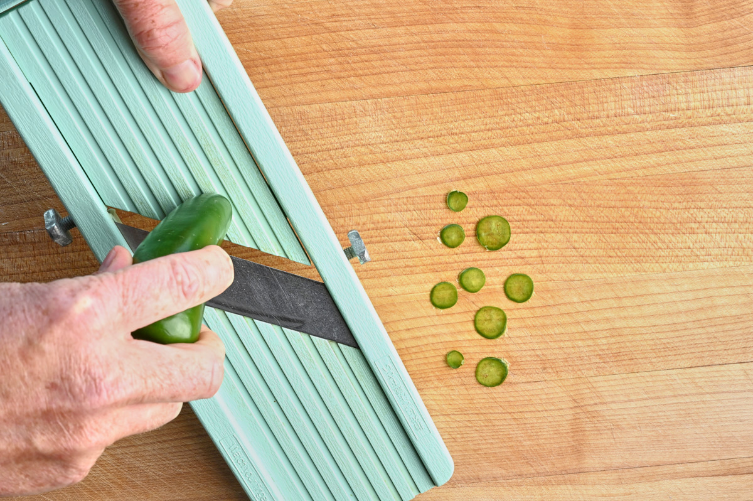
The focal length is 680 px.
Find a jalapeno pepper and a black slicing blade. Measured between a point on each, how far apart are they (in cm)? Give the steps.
Jalapeno pepper: pixel (184, 238), depth ~ 23.4 cm
Black slicing blade: pixel (273, 297), depth ~ 28.1 cm
Offset across the image ~ 3.3 cm
Depth offset = 28.1 - 23.4 = 4.7 cm
Distance = sqrt(offset across the image**2 + depth offset**2) = sqrt(3.3**2 + 4.7**2) = 5.7 cm
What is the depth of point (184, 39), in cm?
25.3
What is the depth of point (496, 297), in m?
0.338
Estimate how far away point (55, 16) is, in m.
0.253
